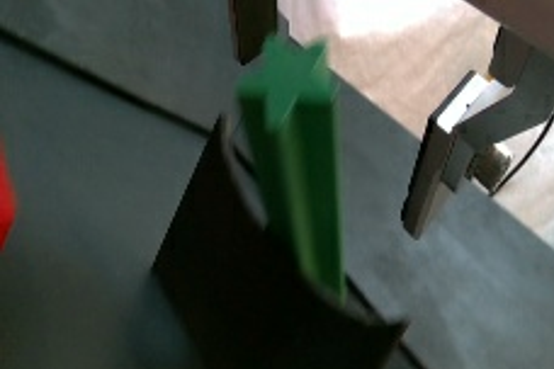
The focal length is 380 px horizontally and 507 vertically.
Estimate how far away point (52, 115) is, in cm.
26.0
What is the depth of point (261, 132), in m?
0.131
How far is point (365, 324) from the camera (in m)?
0.141
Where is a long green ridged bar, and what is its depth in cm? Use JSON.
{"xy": [287, 105], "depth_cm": 12.0}
